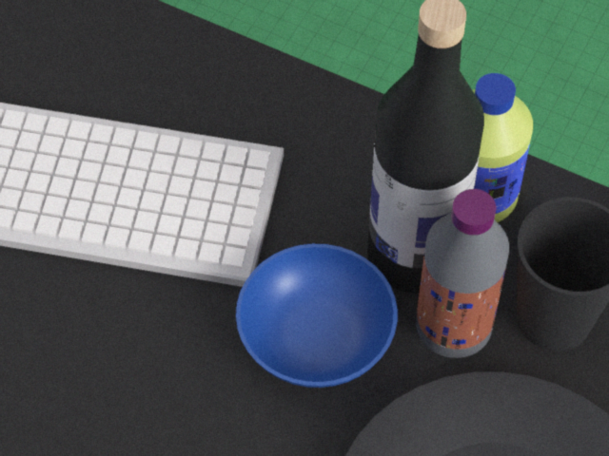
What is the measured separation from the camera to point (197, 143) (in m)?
1.31

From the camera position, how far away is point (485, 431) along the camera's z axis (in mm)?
1187

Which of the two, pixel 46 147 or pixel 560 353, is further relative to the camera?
pixel 46 147

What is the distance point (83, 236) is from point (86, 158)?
75mm

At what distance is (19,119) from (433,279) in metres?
0.40

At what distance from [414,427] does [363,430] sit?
0.04m

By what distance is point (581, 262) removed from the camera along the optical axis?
1.22 meters

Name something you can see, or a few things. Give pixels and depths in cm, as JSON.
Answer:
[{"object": "keyboard", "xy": [134, 194], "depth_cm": 128.5}, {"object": "bottle", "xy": [422, 147], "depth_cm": 109.3}]

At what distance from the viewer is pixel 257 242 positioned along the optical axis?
4.150ft

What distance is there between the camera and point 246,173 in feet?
4.25

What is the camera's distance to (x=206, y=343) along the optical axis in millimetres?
1233

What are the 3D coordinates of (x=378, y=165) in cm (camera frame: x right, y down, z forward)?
(5.3, -4.5, 114.6)

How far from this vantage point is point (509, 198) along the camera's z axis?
1268 millimetres

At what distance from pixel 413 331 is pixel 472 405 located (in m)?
0.08

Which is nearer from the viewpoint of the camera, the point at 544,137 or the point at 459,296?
the point at 459,296

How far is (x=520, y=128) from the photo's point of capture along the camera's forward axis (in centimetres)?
120.7

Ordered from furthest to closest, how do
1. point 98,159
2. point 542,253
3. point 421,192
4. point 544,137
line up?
point 544,137, point 98,159, point 542,253, point 421,192

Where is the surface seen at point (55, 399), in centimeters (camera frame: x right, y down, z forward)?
(-18.9, 13.1, 120.8)
